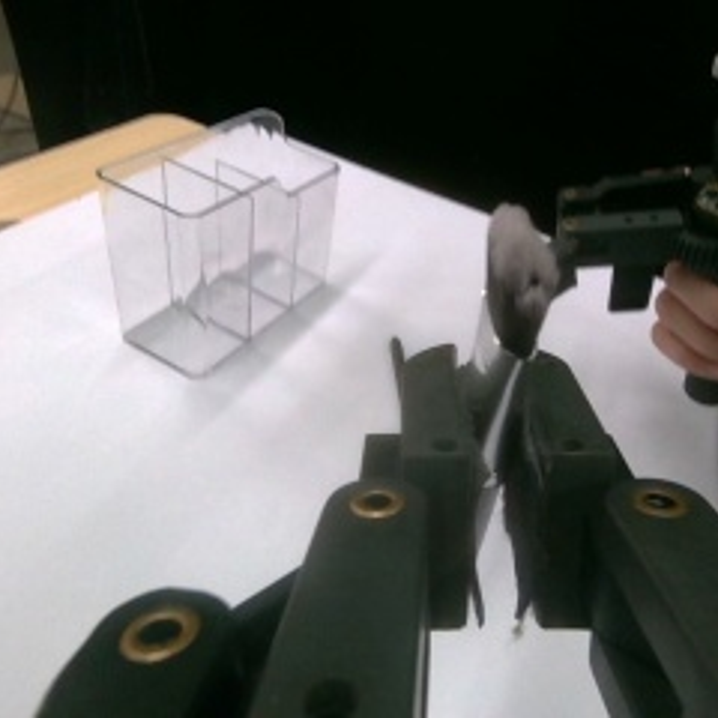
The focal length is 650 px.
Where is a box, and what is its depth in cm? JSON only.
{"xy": [225, 240], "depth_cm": 31.6}
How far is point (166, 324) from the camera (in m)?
0.341
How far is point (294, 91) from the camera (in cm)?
115.7
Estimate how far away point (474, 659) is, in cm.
26.4
